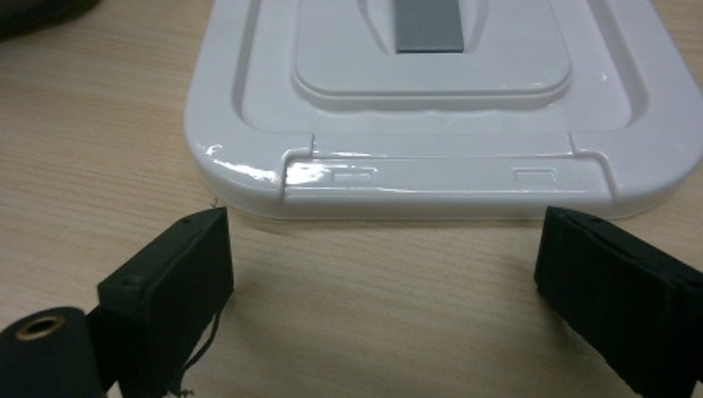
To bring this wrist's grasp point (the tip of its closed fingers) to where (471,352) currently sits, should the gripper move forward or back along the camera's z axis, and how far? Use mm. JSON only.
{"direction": "back", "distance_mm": 20}

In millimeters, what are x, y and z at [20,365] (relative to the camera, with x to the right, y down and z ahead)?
(-42, 21, 45)

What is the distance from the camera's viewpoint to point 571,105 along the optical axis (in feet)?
0.399

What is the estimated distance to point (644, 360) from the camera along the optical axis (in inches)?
2.41

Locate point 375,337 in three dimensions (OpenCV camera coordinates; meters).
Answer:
(0.007, 0.036, 0.095)

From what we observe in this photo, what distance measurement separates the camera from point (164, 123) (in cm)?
13.5

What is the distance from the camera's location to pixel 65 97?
0.144 metres

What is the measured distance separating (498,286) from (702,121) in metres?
0.081

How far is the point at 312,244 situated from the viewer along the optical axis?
108 millimetres

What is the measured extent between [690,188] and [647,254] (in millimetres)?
72

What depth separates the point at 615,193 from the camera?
0.330ft

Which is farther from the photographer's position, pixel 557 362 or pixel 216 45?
pixel 216 45

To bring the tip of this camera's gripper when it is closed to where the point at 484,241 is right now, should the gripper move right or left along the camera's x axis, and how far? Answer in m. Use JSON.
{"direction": "right", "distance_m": 0.031}

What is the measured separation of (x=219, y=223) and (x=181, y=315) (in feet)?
0.070

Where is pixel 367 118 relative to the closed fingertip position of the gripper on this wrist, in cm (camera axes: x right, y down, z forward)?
(-0.3, -3.6, 1.0)

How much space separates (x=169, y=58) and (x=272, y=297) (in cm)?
11.5

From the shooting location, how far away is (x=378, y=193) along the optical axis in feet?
0.339

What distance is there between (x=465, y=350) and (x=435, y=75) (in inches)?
3.44

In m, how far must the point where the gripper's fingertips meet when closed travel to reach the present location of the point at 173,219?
0.066

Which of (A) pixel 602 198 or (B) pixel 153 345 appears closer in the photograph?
(B) pixel 153 345

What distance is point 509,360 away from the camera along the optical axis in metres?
0.091

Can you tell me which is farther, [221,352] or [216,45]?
[216,45]

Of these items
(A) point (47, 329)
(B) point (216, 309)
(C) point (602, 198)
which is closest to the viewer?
(A) point (47, 329)

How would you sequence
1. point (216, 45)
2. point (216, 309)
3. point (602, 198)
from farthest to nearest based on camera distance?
point (216, 45) > point (602, 198) > point (216, 309)

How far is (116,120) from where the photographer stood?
0.137 m

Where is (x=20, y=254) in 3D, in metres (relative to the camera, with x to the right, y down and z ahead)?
(-0.103, 0.017, 0.112)

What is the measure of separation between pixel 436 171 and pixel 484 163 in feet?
0.048
